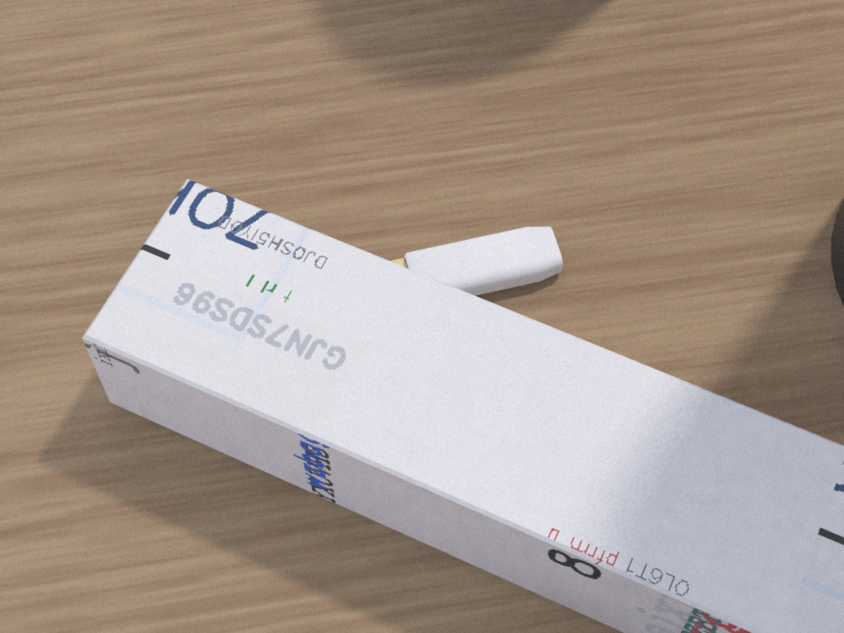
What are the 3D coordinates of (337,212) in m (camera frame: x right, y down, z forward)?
(-0.023, -0.028, 0.386)

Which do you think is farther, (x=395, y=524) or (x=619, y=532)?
(x=395, y=524)

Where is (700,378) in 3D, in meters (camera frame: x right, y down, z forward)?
(0.070, 0.015, 0.362)

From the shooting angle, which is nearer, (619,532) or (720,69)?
(619,532)

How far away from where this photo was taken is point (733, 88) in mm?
406

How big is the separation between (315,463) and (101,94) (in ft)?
0.456

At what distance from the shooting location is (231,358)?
0.325 m

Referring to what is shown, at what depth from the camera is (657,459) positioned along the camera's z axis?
0.313 m

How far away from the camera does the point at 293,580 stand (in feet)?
1.106

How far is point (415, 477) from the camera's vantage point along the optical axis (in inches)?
12.25

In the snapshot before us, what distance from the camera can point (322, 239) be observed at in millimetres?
340

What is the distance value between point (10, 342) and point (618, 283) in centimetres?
15.6

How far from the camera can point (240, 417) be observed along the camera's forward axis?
32.5 cm

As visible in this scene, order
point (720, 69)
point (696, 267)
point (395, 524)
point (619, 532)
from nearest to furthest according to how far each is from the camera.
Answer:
point (619, 532), point (395, 524), point (696, 267), point (720, 69)

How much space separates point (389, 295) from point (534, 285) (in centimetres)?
5.6

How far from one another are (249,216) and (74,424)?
6.8cm

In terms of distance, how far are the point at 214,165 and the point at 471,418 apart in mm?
120

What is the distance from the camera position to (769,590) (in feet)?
0.981

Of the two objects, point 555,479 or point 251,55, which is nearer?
point 555,479

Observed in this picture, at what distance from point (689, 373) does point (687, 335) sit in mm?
11

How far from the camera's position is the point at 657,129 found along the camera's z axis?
0.399 m

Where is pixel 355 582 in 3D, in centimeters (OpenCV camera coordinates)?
(-1.5, 6.2, 33.7)

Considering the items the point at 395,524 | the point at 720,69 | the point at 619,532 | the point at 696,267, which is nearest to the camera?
the point at 619,532
